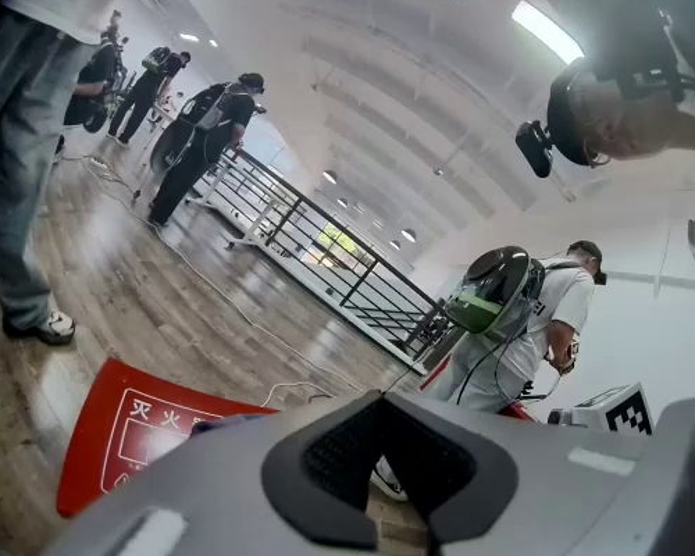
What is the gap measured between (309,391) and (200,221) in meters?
2.34

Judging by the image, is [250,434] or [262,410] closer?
[250,434]

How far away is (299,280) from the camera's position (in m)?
3.00

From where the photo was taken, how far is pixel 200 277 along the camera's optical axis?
4.849ft

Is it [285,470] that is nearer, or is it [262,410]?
[285,470]

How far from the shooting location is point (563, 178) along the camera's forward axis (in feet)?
5.97

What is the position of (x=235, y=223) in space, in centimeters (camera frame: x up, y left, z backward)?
(81.3, 165.6, -296.8)

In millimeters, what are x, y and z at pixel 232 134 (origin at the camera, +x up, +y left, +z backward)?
(1295, 1065, -1639)

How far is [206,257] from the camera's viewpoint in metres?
1.77

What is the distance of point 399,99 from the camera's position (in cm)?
294.7

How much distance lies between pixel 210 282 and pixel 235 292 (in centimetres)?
22.3

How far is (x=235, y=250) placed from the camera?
7.859 feet

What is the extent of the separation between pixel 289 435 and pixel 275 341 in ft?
5.14

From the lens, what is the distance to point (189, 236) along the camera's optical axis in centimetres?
183.7

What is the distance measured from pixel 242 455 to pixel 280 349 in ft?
4.98

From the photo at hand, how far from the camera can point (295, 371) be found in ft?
4.34

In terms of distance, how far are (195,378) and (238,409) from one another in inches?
29.93

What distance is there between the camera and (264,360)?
48.45 inches

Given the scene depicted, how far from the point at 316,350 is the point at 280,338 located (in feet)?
1.17

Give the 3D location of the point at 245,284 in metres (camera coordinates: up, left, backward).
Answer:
(-0.050, 0.960, -1.923)
